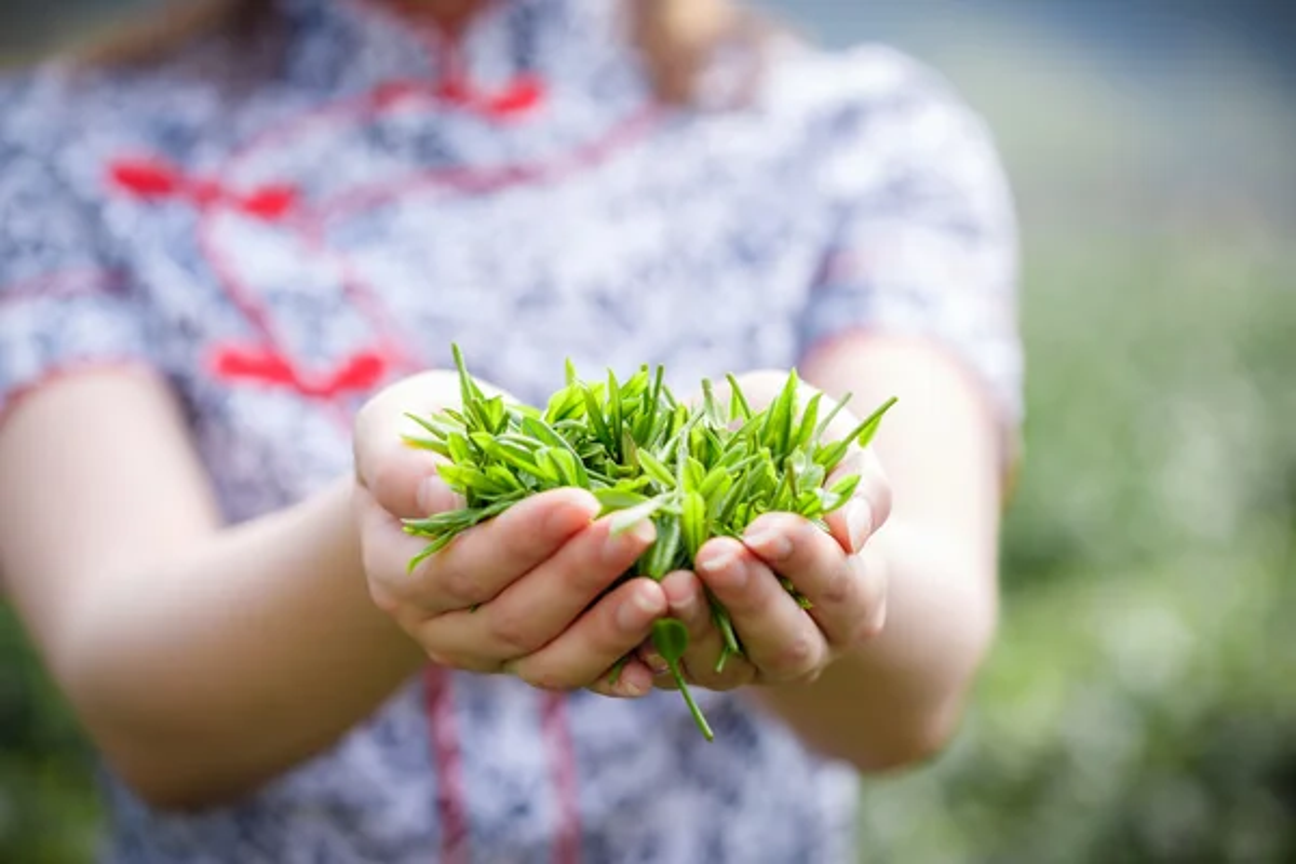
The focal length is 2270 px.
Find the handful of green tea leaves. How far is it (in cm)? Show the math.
Location: (646, 471)
Endpoints: (409, 441), (858, 480)
Size in the image = √((858 − 409)² + (480 − 441)²) = 451 px
True size ≈ 14.5 cm
Depth = focal length × true size / size in the image = 2270 × 14.5 / 451 = 73.0 cm
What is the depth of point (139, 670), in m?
0.90
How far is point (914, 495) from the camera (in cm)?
92.0
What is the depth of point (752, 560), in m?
0.70
